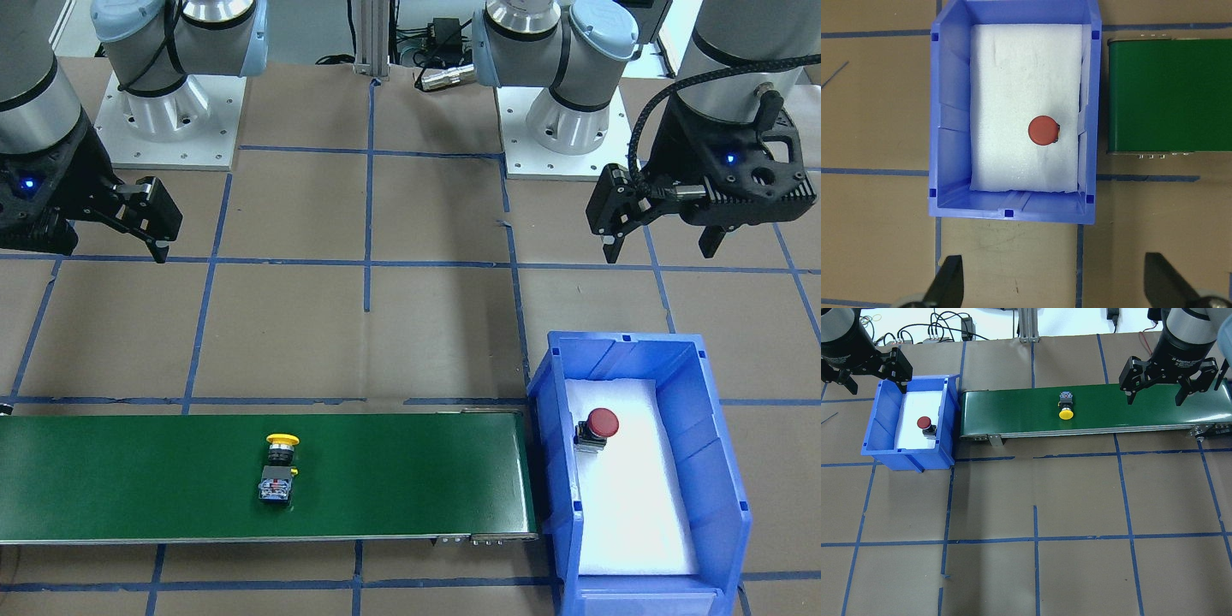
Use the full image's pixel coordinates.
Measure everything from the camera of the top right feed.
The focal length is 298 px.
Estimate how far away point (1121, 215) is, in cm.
47.7
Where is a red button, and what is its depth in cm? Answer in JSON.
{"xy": [1042, 130], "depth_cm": 37.6}
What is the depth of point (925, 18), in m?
0.499
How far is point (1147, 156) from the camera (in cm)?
41.2
